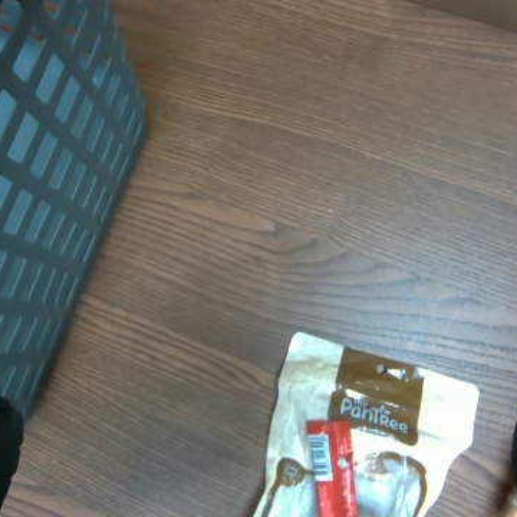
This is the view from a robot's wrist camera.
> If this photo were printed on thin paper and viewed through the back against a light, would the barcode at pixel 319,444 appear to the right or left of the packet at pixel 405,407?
right
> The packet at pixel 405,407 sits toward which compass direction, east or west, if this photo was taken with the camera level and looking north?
east
